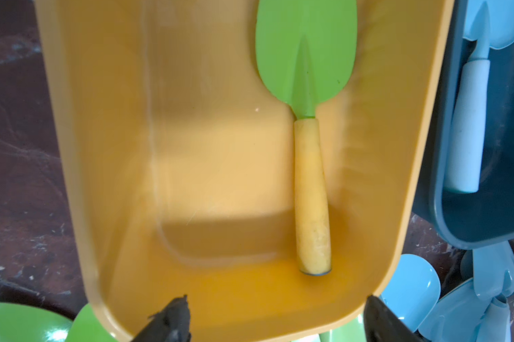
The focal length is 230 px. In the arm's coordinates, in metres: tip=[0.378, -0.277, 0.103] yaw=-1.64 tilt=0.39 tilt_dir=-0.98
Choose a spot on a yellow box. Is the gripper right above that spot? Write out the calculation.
Yellow box: pixel (226, 231)
Where the gripper would land: (241, 225)
Offset right in the picture ≈ -0.012 m
Offset up in the picture ≈ -0.004 m
Picture right, in the arm's axes = (cos(yaw), sin(yaw)) = (cos(-1.64), sin(-1.64)) = (-0.069, -0.998)
Picture up, in the arm's axes = (-sin(yaw), cos(yaw)) = (0.998, -0.069)
Move = offset right × picture right + offset up × picture up = -0.012 × (-0.069, -0.998) + (-0.004) × (0.998, -0.069) = (-0.003, 0.012) m
New position = tip + move = (0.378, -0.277) + (-0.003, 0.012) = (0.375, -0.265) m
Distance to move = √((-0.003)² + 0.012²) = 0.012 m
Lined up (within 0.02 m)? 0.012 < 0.02, so yes
